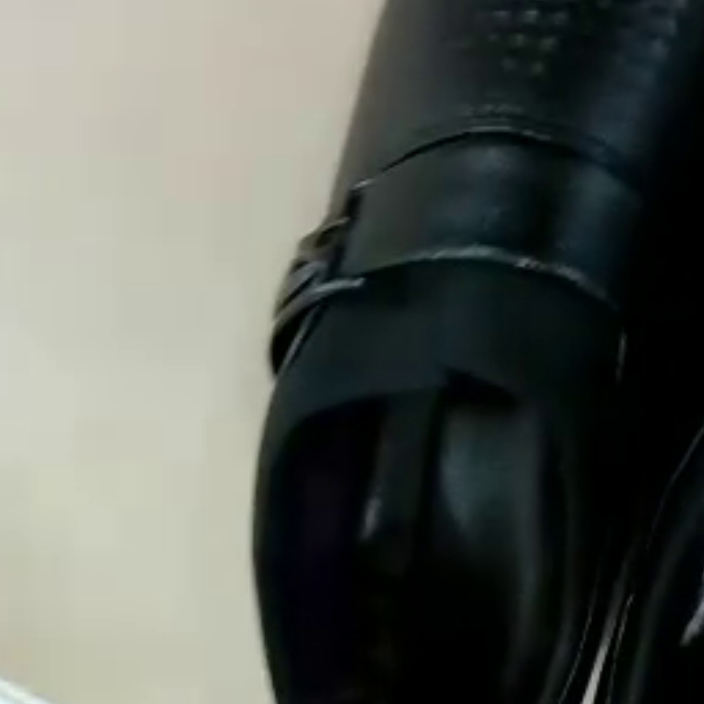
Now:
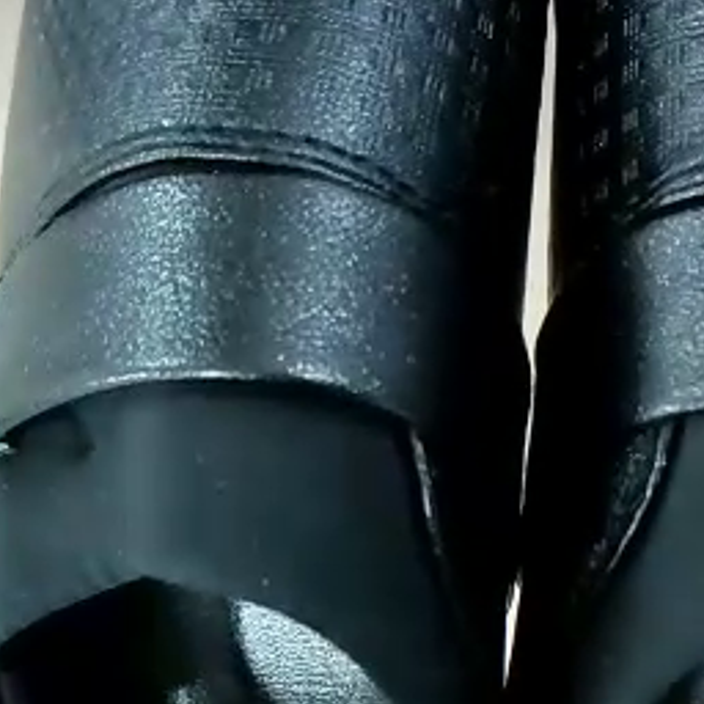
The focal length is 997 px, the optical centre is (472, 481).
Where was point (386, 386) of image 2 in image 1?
moved
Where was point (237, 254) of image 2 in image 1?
moved
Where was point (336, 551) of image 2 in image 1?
moved
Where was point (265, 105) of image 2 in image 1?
moved
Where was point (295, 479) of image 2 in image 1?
moved
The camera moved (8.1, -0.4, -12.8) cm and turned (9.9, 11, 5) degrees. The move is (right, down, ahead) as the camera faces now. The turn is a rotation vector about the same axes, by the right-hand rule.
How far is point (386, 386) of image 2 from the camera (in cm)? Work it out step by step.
Same point in image 1: it moved, so can't triangulate
Depth ≈ 9.0 cm
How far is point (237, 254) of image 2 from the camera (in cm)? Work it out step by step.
Same point in image 1: it moved, so can't triangulate
Depth ≈ 8.9 cm
